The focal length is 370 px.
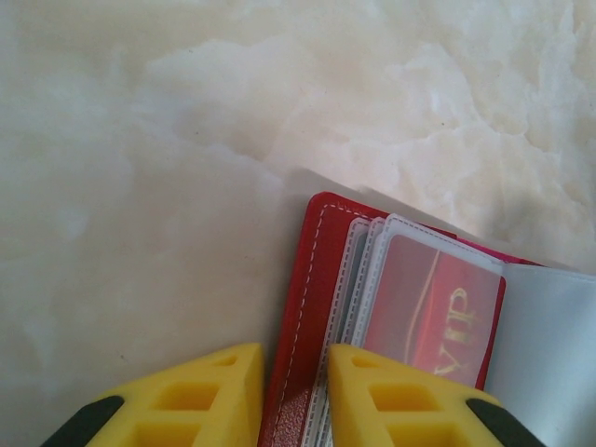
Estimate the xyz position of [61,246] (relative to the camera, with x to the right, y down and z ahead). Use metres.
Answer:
(-0.046, 0.004, 0.073)

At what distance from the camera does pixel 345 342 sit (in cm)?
9.5

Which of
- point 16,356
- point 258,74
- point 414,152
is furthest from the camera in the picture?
point 414,152

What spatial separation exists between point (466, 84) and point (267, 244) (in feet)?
0.317

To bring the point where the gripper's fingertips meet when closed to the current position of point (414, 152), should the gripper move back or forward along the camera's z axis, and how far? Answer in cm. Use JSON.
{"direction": "forward", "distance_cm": 2.6}

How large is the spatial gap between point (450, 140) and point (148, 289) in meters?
0.109

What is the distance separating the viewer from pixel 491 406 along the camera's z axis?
0.201ft

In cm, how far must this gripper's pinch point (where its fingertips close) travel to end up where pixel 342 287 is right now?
2.2

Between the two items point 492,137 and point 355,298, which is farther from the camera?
point 492,137

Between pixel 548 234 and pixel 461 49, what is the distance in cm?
9.1

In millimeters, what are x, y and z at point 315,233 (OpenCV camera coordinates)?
(6, 2, 92)

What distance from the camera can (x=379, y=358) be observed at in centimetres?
8.0

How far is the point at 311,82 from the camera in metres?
0.100

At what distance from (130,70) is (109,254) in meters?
0.040

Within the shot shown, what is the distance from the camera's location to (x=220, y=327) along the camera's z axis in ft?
0.292

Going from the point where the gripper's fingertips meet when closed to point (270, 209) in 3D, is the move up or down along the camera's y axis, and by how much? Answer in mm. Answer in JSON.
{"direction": "up", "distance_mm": 39}

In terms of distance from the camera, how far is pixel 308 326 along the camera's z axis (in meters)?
0.091

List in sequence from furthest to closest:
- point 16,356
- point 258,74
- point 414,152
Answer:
point 414,152
point 258,74
point 16,356

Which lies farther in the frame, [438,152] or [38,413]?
[438,152]

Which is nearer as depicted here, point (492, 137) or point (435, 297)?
point (435, 297)

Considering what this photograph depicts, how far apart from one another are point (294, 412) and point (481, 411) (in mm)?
46

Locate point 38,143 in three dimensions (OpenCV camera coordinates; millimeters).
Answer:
(-49, -16, 71)

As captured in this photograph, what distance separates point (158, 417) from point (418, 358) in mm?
75

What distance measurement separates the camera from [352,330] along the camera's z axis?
3.76 inches

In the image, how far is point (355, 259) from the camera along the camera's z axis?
9.6 cm

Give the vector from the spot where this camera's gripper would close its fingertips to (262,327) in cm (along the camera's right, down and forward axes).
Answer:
(-0.8, -0.8, 0.1)

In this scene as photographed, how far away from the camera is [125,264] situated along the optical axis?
79 mm
